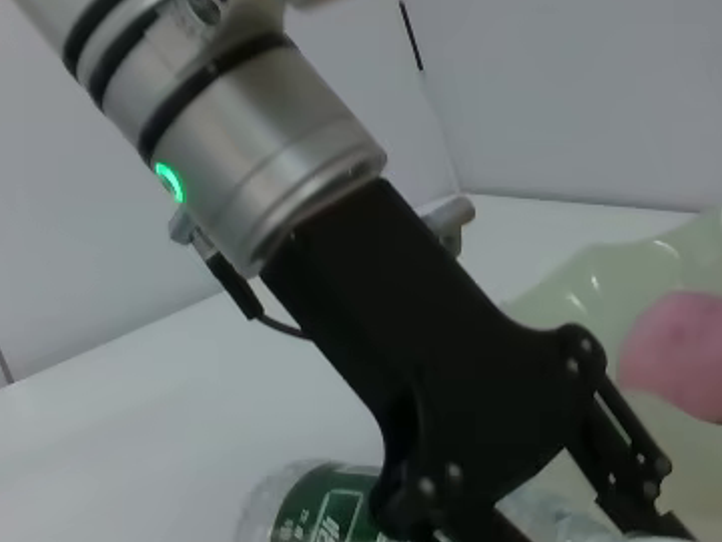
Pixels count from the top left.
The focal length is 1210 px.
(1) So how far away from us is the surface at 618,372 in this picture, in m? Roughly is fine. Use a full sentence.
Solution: Relative to the camera, the surface at 618,372 sits at a depth of 0.53 metres.
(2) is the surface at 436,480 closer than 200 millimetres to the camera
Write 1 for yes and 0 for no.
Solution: 0
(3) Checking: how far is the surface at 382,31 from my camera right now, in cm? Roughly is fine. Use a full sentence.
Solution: Seen from the camera, the surface at 382,31 lies at a depth of 103 centimetres.
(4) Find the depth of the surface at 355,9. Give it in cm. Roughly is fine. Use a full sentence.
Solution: The camera is separated from the surface at 355,9 by 101 centimetres.
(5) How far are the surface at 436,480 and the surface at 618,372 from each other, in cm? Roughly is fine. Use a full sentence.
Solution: Measured point to point, the surface at 436,480 and the surface at 618,372 are 24 centimetres apart.
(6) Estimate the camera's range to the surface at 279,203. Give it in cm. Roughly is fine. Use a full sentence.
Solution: The surface at 279,203 is at a depth of 32 centimetres.
